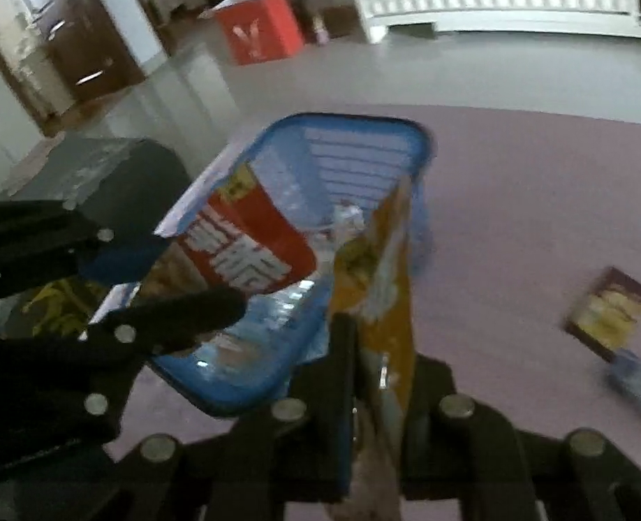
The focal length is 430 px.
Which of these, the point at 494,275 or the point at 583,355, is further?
the point at 494,275

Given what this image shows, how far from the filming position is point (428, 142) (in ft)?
0.998

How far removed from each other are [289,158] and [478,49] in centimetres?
134.0

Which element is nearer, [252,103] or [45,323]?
[45,323]

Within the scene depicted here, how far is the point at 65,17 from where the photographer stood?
2.339 metres

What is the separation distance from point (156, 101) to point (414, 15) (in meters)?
1.575

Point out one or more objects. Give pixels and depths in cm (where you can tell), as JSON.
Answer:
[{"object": "dark-bordered flat packet", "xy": [612, 309], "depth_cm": 28.5}, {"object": "red pouch", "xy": [249, 257], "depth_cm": 18.5}, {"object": "orange-yellow pouch", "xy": [382, 292]}, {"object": "blue basket", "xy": [368, 138], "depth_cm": 36.4}]

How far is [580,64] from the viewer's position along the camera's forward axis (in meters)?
1.143

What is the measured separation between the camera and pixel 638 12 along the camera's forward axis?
0.997m

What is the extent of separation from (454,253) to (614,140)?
0.237 m

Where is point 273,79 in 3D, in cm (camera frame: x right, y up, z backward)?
(-23.0, 81.6, -183.0)

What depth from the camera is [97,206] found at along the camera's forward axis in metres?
0.778

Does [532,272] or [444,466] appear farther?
[532,272]

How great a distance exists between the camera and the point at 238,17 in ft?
5.872

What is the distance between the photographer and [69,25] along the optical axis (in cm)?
240.3

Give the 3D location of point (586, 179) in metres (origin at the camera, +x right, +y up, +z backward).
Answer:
(0.269, 0.077, -0.368)

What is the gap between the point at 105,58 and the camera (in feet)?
8.412

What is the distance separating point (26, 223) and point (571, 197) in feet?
1.405
